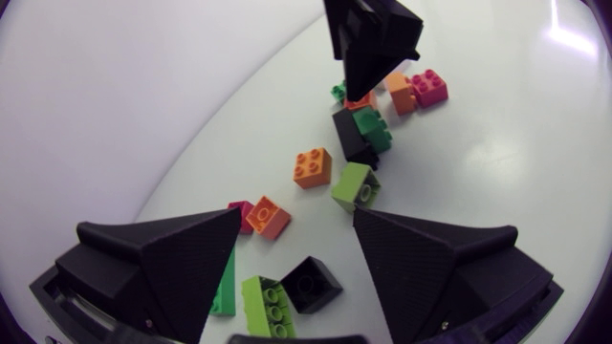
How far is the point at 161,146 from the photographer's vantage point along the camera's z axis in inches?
21.85

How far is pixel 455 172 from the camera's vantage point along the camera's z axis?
0.134 meters

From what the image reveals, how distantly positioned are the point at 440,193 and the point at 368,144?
7.0 cm

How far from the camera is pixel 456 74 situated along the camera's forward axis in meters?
0.182

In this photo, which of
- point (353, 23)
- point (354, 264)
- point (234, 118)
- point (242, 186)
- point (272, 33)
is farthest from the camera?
point (272, 33)

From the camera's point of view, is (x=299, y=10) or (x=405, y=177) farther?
(x=299, y=10)

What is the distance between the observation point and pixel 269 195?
24.6 centimetres

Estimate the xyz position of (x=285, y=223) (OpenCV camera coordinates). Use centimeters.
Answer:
(-1.0, 6.4, 19.9)

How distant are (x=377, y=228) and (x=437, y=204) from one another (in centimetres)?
7.7

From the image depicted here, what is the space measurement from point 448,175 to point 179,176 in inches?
20.75

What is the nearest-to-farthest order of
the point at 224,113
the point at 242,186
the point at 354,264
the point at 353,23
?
the point at 353,23
the point at 354,264
the point at 242,186
the point at 224,113

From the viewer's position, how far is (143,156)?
53.2 centimetres

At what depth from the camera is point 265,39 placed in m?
0.610

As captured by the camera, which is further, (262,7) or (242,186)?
(262,7)

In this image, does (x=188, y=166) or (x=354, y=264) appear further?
(x=188, y=166)

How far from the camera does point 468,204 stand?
114 mm

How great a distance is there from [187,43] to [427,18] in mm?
587

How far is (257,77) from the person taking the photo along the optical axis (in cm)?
55.9

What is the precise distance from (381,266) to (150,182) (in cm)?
69.0

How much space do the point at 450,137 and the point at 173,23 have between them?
25.98 inches

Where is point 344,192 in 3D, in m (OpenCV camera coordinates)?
(0.035, 0.026, 0.150)

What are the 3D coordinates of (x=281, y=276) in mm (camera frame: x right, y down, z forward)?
(-13, 106, 170)

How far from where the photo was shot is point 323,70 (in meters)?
0.362
